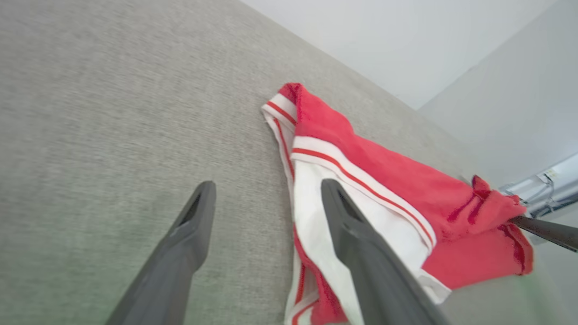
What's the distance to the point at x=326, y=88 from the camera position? 0.315m.
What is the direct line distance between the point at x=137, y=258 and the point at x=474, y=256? Roughly 0.337m in a straight line.
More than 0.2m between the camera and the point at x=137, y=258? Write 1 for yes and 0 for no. 0
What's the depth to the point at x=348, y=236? That's 0.080m.
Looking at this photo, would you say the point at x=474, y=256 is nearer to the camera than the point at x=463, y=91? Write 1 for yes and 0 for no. 1
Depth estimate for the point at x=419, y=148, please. It's 0.383m away.
